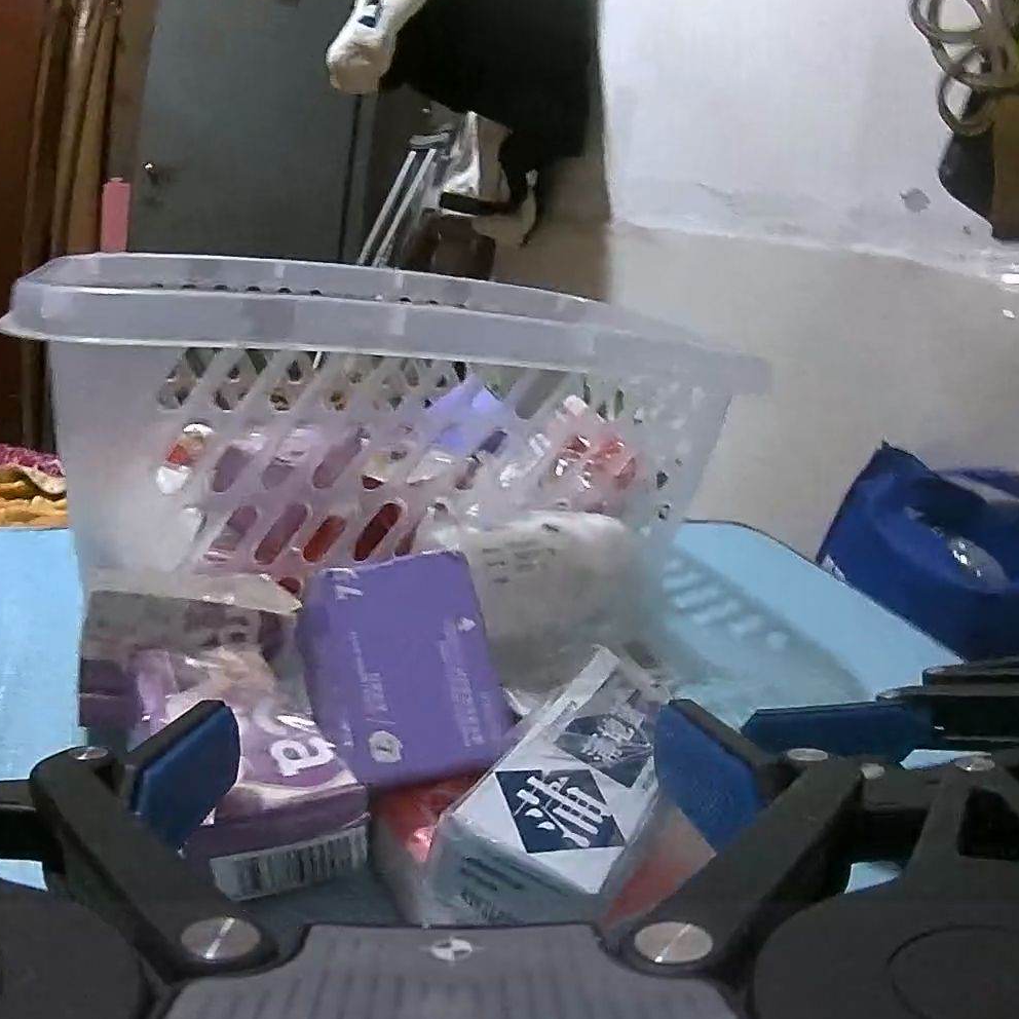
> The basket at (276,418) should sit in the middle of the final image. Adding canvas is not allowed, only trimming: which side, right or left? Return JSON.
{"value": "right"}
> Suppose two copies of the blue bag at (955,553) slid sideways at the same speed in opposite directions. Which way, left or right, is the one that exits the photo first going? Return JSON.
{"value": "right"}
